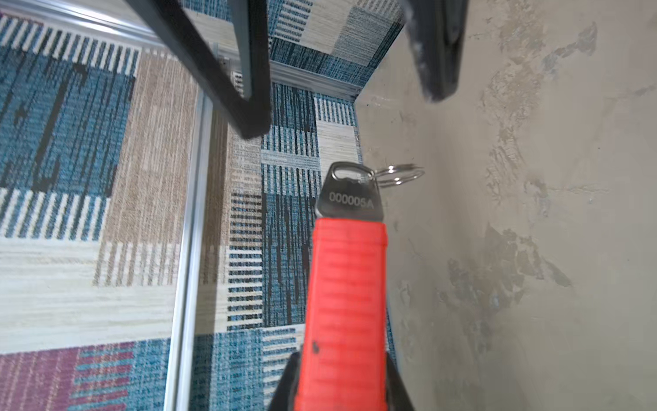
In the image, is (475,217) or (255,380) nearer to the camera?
(475,217)

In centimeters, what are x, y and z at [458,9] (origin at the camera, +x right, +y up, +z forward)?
(3.3, 4.6, 7.2)

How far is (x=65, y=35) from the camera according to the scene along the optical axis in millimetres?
594

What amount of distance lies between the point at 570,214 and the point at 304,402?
36.9 cm

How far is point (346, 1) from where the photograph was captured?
63.1 centimetres

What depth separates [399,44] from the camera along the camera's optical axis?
636 mm

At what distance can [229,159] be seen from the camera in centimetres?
64.1

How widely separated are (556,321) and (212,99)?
396mm

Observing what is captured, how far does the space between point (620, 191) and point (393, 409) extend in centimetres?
34.6

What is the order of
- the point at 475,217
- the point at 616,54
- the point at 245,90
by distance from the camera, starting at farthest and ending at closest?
the point at 475,217, the point at 616,54, the point at 245,90

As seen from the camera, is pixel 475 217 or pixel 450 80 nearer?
pixel 450 80

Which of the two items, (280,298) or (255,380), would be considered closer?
(255,380)

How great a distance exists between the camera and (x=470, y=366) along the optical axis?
0.42 m

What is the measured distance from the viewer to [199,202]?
52.3 centimetres

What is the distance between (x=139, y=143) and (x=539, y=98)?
653 millimetres

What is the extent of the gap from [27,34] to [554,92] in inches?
34.18

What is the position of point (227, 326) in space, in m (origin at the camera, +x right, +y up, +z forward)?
(-0.170, -0.191, 0.521)

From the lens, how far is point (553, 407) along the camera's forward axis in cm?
32.0

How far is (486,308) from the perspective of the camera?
1.322ft

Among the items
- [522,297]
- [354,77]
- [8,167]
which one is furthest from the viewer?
[354,77]

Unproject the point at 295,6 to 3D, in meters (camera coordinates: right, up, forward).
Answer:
(-0.070, 0.400, 0.632)

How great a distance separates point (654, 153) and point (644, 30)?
11.3 centimetres

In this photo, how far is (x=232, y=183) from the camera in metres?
0.62
